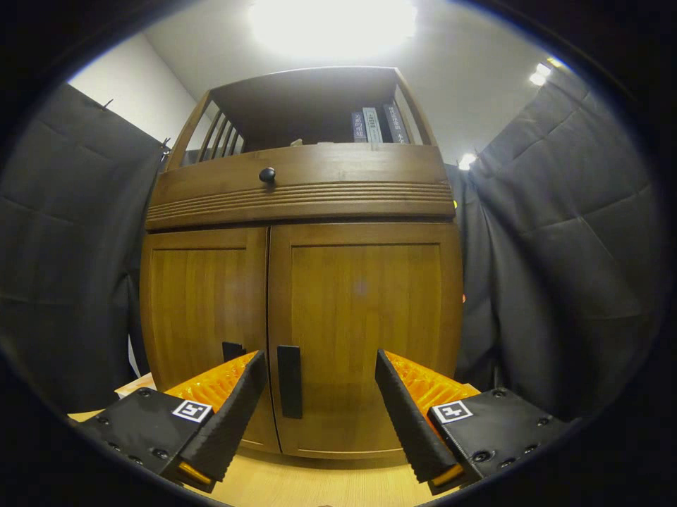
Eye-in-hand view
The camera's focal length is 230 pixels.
I'd like to know the distance between pixel x=261, y=272 and pixel x=415, y=296. [cm] Answer: 22.1
Checking: how far is pixel x=438, y=279 from my camera right now in cm? Answer: 29.8
Determine whether pixel x=149, y=323 is positioned at a distance of less than 20 centimetres from the camera. True or false? Answer: False.
Between pixel x=304, y=95 and pixel x=184, y=302, which is nearer the lens? Answer: pixel x=184, y=302
